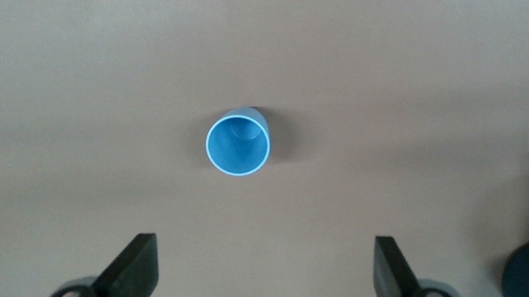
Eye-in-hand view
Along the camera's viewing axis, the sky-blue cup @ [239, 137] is 55.3 cm out.
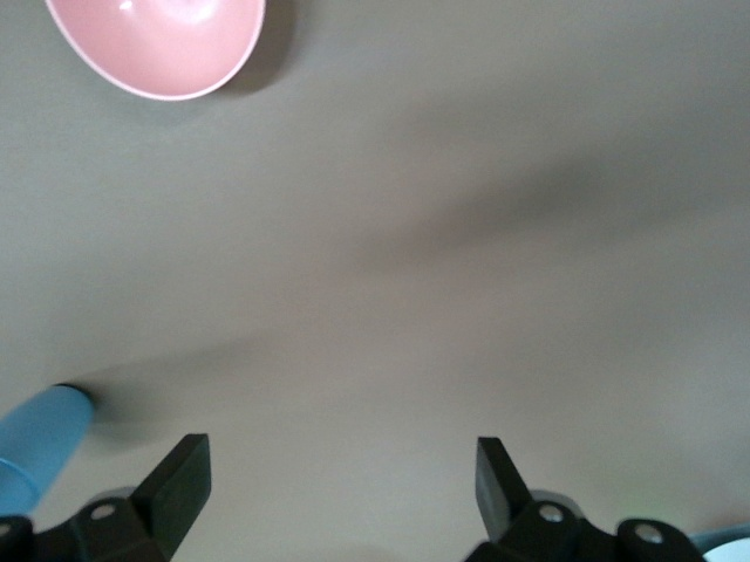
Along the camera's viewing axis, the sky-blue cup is 40.2 cm out.
